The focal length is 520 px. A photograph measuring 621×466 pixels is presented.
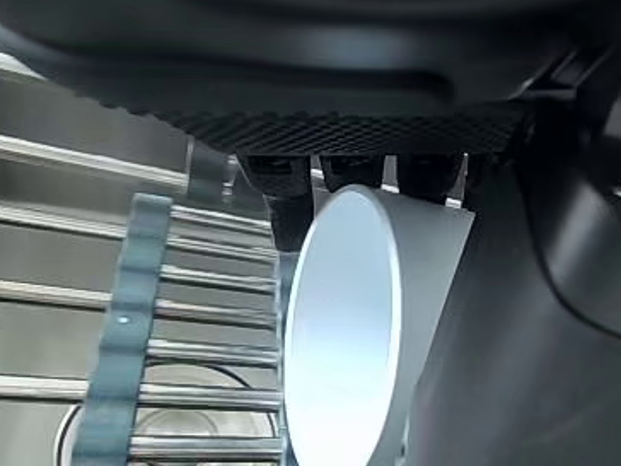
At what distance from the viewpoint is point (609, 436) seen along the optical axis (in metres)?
0.06

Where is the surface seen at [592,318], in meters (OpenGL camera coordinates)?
(0.029, -0.009, -0.050)

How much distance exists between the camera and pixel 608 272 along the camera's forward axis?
0.05 meters

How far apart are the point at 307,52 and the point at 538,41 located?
23mm

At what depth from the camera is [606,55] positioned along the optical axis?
0.164 feet

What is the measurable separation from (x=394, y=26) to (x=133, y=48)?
2.7cm

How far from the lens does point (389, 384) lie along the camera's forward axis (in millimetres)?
92

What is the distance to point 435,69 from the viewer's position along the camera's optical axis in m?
0.05

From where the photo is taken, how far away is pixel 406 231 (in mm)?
108

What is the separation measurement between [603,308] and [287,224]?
0.12 meters

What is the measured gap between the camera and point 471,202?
5.19 inches

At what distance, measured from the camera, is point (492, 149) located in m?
0.08

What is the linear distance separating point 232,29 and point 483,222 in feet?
0.12

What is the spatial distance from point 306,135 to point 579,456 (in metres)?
0.06

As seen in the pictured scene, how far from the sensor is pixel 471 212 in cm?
12.6

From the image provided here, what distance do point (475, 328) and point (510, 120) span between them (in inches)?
1.17

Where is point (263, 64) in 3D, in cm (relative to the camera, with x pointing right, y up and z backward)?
(-0.5, 1.8, -5.6)

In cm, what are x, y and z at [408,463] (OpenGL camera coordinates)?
(1.6, -3.7, -8.2)
